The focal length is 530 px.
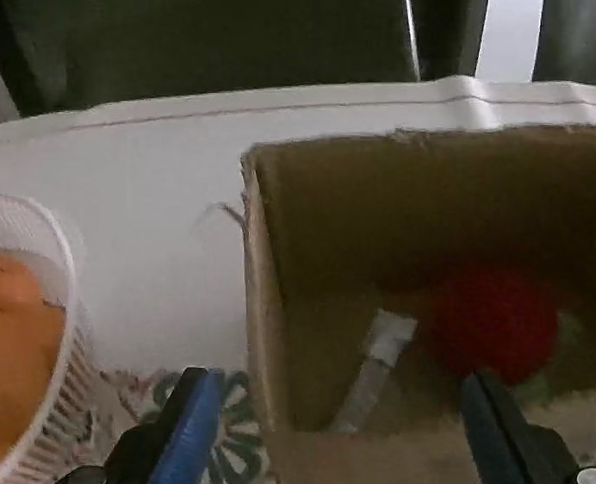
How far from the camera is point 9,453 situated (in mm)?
251

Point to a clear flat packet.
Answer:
(377, 363)

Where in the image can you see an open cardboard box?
(274, 263)

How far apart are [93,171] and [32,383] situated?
0.874ft

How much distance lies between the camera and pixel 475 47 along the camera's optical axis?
4.579ft

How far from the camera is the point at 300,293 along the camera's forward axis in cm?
36.1

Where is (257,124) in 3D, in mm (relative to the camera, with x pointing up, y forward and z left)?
(112, 499, 39)

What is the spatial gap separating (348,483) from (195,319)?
180 mm

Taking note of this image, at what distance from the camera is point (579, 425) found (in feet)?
0.634

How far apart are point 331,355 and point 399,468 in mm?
130

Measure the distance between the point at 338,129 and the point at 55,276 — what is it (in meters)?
0.281

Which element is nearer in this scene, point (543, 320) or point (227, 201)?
point (543, 320)

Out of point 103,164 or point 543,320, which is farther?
point 103,164

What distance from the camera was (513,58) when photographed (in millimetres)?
1424

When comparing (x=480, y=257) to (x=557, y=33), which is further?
(x=557, y=33)

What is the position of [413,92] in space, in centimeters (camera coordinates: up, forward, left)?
(15.1, 51.0, -11.5)

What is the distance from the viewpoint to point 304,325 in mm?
358

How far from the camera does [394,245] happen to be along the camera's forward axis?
32.1cm

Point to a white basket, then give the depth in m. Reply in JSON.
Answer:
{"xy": [41, 436], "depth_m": 0.275}

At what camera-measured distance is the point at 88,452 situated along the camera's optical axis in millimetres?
323
